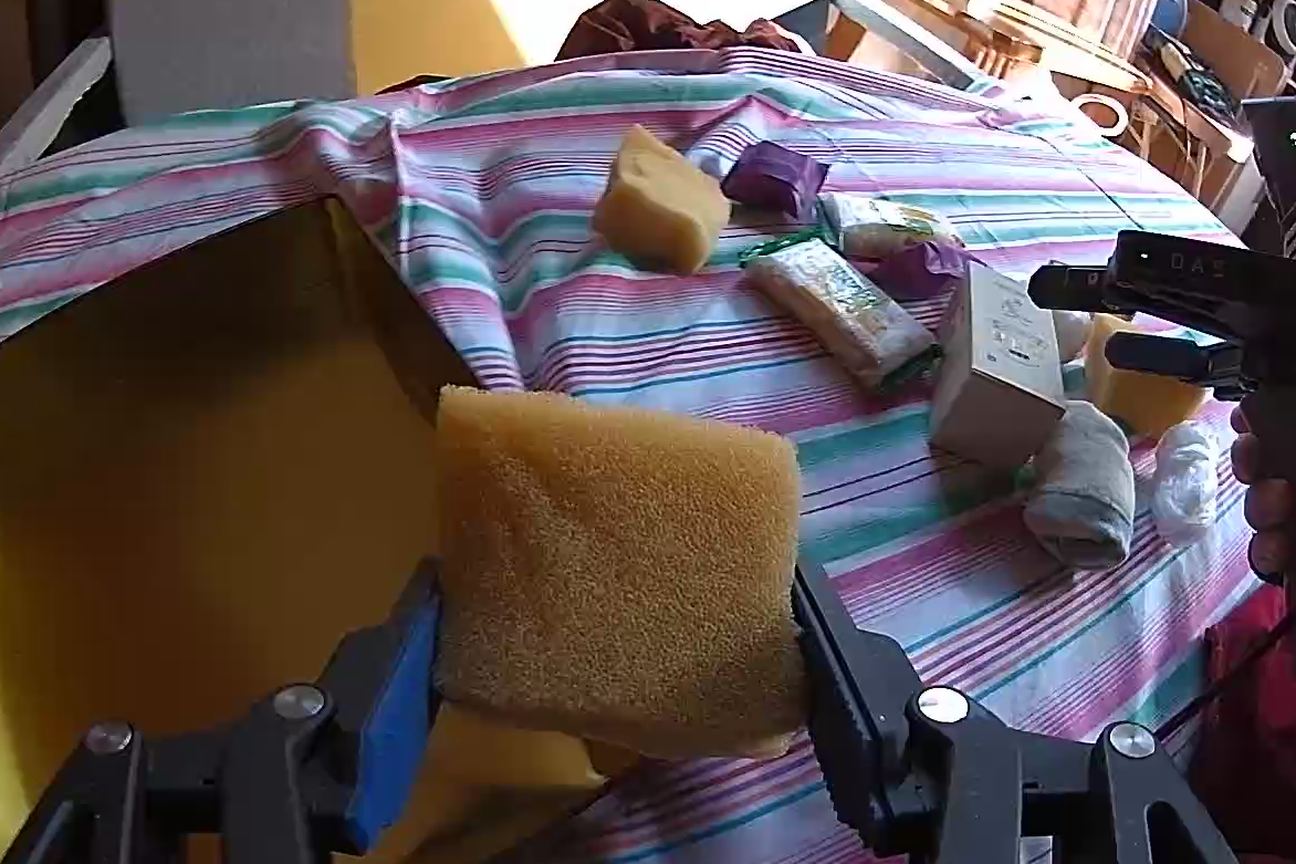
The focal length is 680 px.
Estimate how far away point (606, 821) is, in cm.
18.2
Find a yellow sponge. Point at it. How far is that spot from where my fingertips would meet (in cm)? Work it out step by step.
Where the fingertips would meet: at (616, 568), depth ≈ 13.1 cm
Yellow sponge: at (618, 552), depth ≈ 10.6 cm
Ahead = object depth − fingertip depth = 10.6 − 13.1 = -2.5 cm
Right of the fingertips ≈ 0.0 cm
Down from the fingertips ≈ -0.9 cm
Total distance = √(ahead² + right² + down²) = √((-2.5)² + 0.0² + (-0.9)²) = 2.7 cm
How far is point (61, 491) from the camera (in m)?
0.232
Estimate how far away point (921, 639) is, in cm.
23.0
